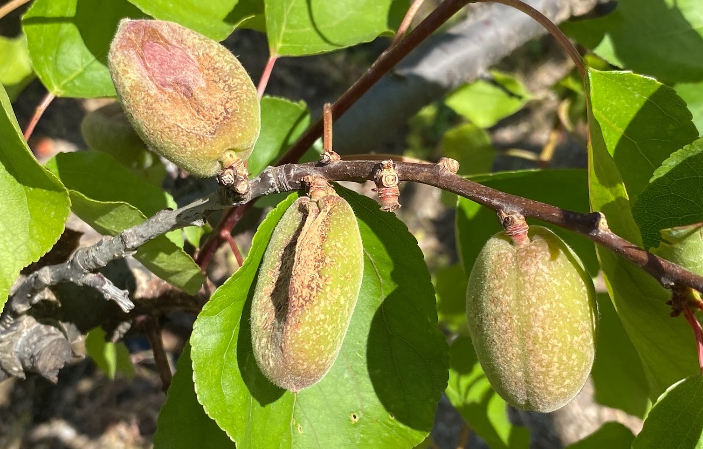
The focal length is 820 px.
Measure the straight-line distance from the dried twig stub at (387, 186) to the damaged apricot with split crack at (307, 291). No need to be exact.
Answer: Best guess: 2 cm.
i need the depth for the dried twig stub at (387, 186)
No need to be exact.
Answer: It's roughly 14 cm from the lens.
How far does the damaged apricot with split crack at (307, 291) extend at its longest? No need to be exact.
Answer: Roughly 4 cm at its longest.
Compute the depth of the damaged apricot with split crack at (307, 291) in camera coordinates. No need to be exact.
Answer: The camera is 14 cm from the damaged apricot with split crack at (307, 291).
